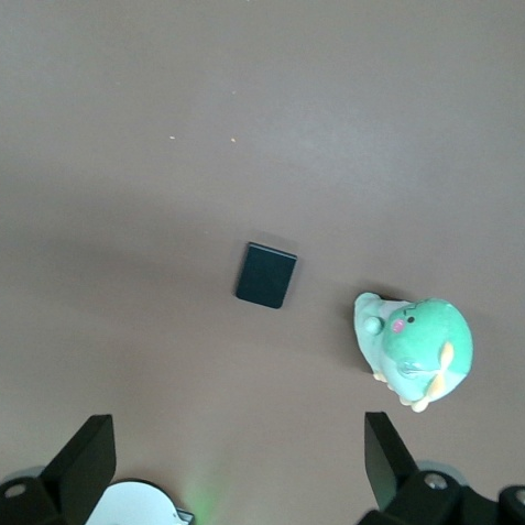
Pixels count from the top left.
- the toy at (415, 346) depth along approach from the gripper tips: 30.3 centimeters
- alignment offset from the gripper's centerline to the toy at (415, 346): 17.8 centimeters right and 6.6 centimeters down
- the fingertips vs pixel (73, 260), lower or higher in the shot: lower
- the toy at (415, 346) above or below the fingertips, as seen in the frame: above
